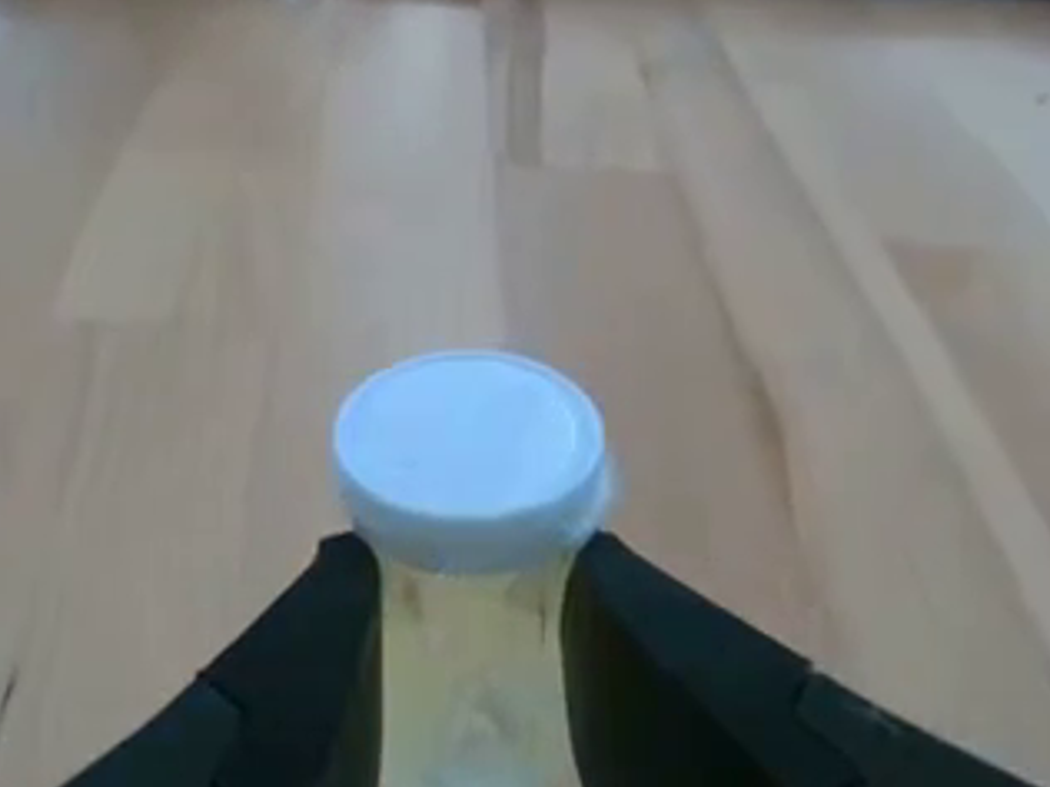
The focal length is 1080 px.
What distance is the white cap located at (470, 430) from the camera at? 107 mm
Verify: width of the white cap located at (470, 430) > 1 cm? yes
